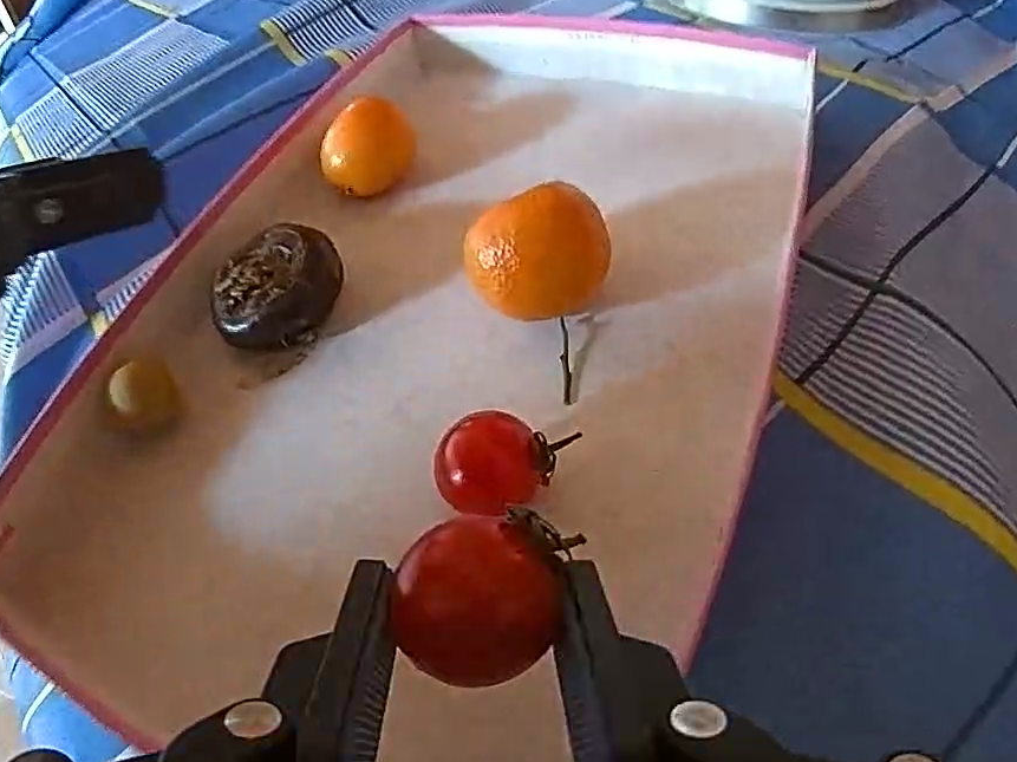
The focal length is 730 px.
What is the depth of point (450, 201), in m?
0.257
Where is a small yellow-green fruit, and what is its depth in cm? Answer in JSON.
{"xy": [143, 393], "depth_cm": 20.1}
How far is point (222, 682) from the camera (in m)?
0.163
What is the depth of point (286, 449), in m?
0.202
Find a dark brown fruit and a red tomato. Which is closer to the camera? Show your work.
Dark brown fruit: pixel (276, 285), depth ≈ 21.3 cm
Red tomato: pixel (489, 462), depth ≈ 16.3 cm
Compare the depths: 16.3 < 21.3
Closer: red tomato
